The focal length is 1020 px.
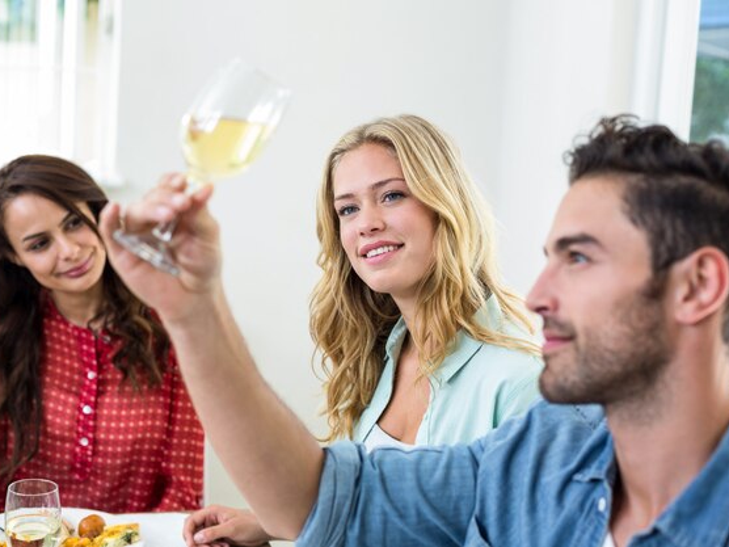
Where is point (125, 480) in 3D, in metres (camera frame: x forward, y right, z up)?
(2.33, -0.55, -0.48)

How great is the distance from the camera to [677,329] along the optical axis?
42.7 inches

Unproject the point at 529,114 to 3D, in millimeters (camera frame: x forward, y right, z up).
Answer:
(3187, 514, 495)

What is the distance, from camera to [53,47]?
3.44 m

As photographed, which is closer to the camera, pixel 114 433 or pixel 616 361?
pixel 616 361

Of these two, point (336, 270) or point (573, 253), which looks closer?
point (573, 253)

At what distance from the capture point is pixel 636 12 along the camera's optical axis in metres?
2.60

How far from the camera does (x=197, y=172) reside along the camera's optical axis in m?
1.05

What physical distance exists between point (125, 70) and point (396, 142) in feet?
5.52

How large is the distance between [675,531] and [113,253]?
2.14 feet

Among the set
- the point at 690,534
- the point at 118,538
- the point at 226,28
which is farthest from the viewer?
the point at 226,28

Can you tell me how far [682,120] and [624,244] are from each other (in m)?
1.51

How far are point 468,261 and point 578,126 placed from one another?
1.03m

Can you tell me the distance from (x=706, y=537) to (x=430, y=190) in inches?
36.1

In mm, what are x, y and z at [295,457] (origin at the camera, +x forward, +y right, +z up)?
(1213, -82, -219)

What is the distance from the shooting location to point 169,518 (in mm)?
1751

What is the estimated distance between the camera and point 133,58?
3.26 meters

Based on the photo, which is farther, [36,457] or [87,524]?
[36,457]

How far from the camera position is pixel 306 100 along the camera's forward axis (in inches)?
133

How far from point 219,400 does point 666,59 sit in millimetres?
1779

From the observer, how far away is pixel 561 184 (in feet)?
9.27

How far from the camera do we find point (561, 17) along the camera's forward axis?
2918 millimetres

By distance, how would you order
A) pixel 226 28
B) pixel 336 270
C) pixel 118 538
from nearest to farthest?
pixel 118 538, pixel 336 270, pixel 226 28
